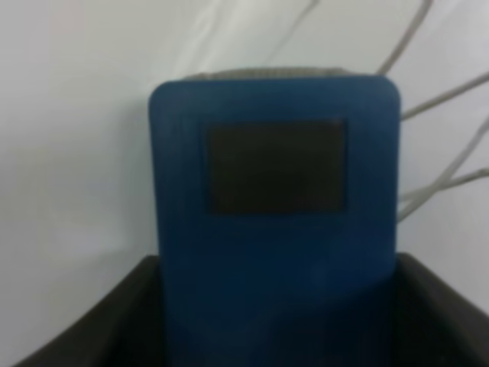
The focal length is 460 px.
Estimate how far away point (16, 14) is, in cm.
11.0
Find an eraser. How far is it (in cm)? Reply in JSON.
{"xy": [275, 192], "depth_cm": 9.2}
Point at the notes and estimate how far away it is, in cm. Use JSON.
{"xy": [447, 146], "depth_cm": 11.6}
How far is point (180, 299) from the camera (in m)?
0.097
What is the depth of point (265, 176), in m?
0.092
